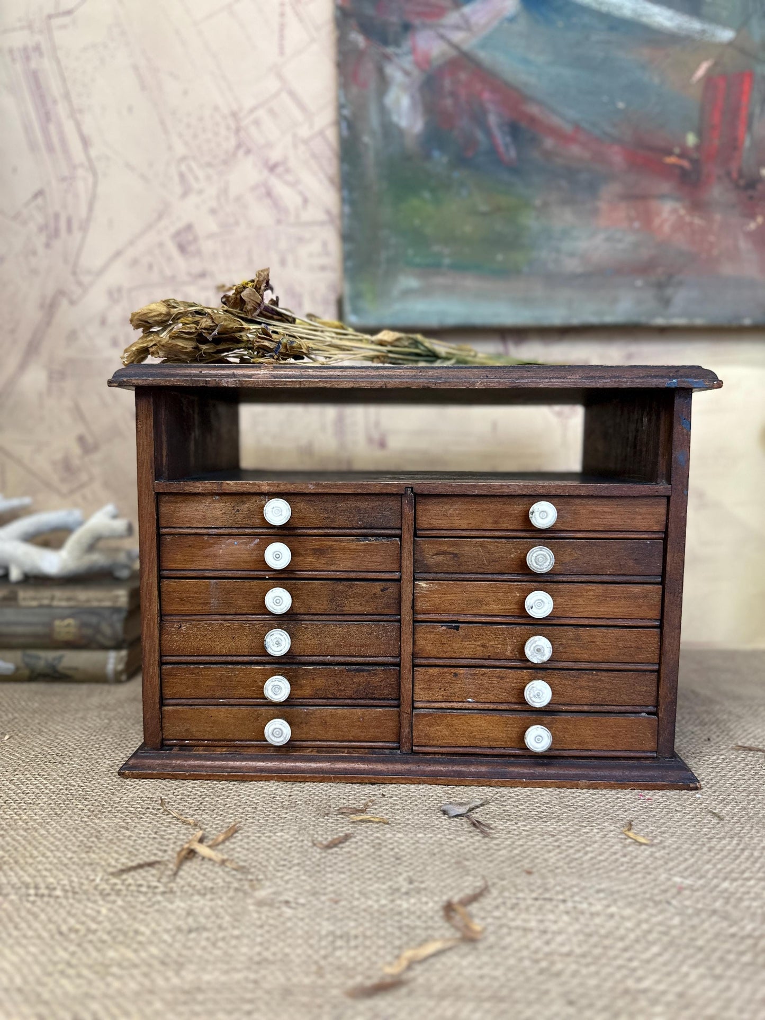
| the wooden chest of drawers at column 412, row 589 width estimate | 36.9 cm |
| distance camera to the wooden chest of drawers at column 412, row 589 | 65.0 cm |
| the chest base molding at column 409, row 770 end-to-end length | 39.6 cm |
